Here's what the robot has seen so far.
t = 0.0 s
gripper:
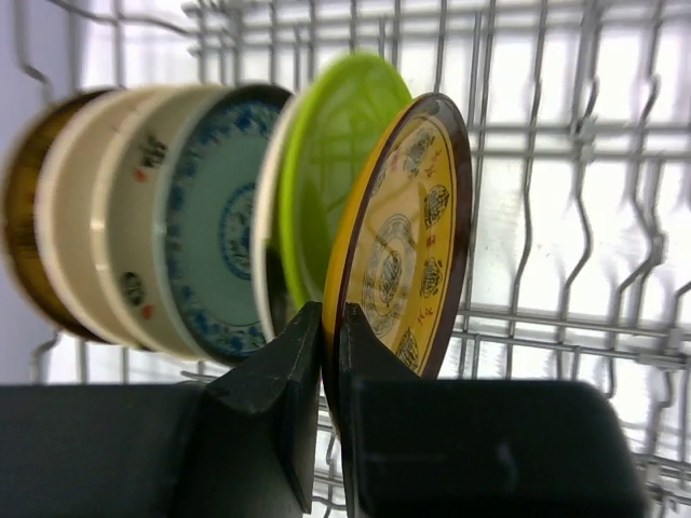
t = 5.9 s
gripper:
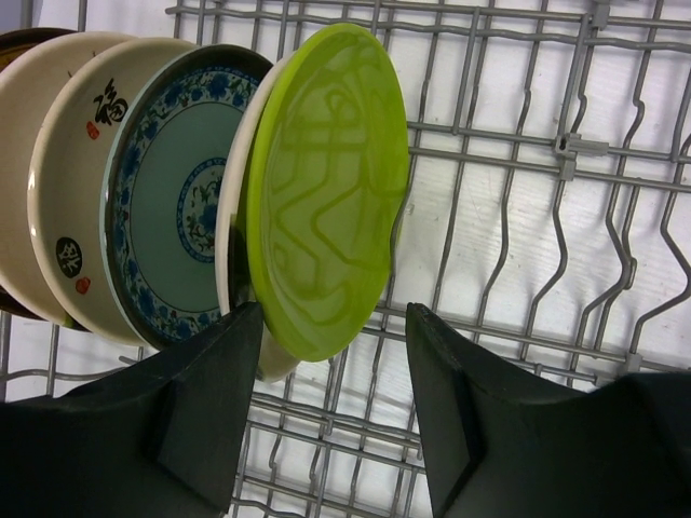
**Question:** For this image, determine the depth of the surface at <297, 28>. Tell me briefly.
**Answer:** Maybe 26.3 centimetres.

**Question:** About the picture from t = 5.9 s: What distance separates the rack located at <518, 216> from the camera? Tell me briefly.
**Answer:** Close to 24.8 centimetres.

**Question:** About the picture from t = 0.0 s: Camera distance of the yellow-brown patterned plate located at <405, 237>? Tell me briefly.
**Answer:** The depth is 19.6 centimetres.

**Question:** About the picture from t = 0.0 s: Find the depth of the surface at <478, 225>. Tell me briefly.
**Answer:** Somewhere near 27.1 centimetres.

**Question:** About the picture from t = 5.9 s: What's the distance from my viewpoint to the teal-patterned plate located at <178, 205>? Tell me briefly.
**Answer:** Looks like 19.2 centimetres.

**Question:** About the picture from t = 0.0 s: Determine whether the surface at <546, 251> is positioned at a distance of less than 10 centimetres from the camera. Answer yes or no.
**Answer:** no

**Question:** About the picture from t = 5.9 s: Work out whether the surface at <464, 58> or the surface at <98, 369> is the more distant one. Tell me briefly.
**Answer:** It's the surface at <98, 369>.

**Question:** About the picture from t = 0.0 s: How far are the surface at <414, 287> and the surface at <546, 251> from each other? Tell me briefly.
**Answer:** approx 10.6 centimetres

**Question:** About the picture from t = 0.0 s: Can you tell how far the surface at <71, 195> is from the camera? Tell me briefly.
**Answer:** About 18.3 centimetres from the camera.

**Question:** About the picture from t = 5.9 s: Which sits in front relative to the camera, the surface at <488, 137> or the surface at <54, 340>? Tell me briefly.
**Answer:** The surface at <488, 137> is in front.

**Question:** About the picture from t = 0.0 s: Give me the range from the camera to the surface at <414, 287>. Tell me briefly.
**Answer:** 21.1 centimetres, roughly.

